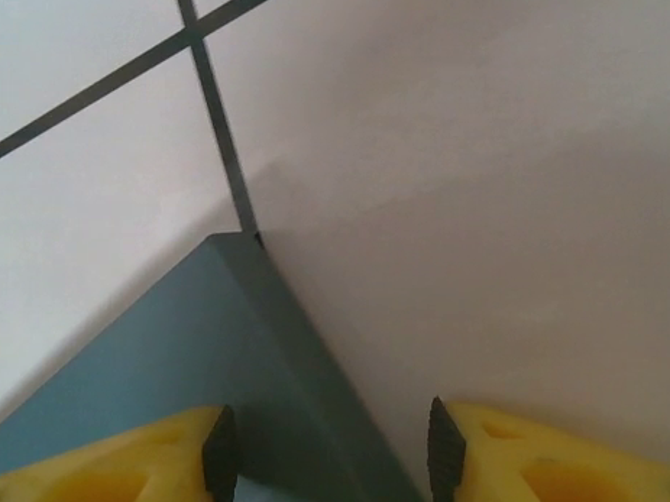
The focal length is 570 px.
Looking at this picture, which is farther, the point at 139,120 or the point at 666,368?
the point at 139,120

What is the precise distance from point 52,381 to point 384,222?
7.6 cm

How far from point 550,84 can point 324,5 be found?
0.136ft

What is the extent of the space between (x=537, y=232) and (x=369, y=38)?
43 millimetres

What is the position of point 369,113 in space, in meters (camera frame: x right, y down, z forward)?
(0.006, -0.024, 0.097)

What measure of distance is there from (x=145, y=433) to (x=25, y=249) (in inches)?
3.13

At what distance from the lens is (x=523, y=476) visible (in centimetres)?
7.0

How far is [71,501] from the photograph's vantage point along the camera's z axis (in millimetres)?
71

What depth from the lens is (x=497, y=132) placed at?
89mm

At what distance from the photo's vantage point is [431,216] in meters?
0.094

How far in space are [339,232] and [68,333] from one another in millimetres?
74

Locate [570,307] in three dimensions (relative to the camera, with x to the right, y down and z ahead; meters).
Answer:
(0.035, 0.008, 0.086)

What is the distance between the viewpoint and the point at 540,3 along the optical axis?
0.085m

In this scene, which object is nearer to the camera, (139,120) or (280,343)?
(280,343)

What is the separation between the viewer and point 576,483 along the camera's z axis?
0.072 metres

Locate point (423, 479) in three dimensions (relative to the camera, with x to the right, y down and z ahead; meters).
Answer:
(0.015, 0.038, 0.098)

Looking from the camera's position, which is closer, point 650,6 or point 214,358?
point 650,6

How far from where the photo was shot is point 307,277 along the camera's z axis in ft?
0.344

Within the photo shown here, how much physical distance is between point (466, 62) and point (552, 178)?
0.074 ft

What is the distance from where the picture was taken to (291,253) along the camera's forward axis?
0.106 m

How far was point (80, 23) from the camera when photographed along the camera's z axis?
125 mm
